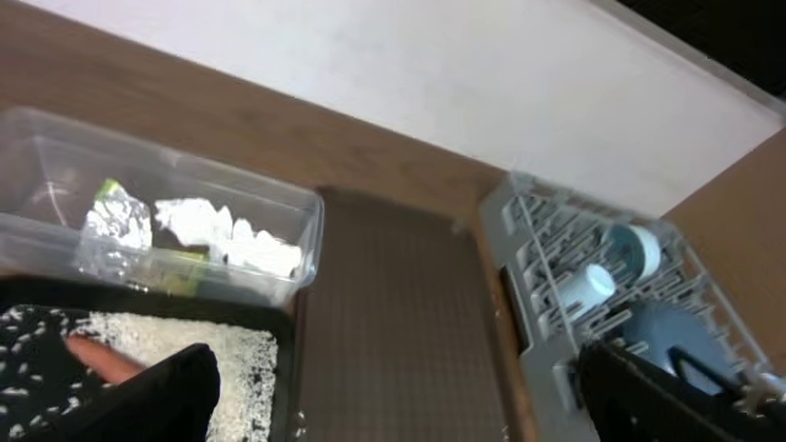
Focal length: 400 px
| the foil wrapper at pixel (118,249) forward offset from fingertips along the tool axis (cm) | 23.5 |
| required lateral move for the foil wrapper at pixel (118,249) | left |
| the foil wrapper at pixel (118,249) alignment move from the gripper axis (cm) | left 24.8 and down 10.6 |
